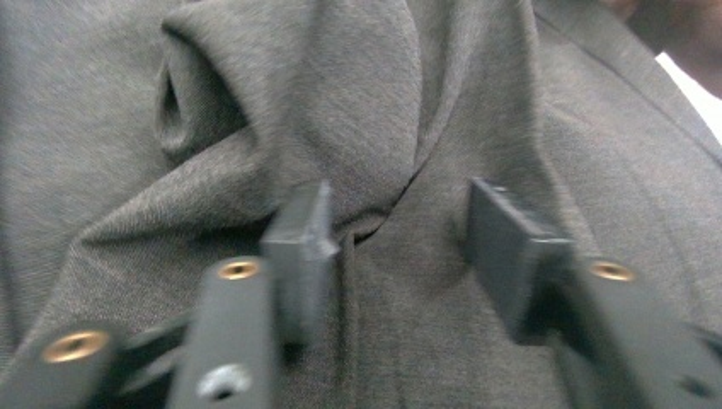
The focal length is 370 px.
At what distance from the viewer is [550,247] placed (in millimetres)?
72

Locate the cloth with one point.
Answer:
(281, 94)
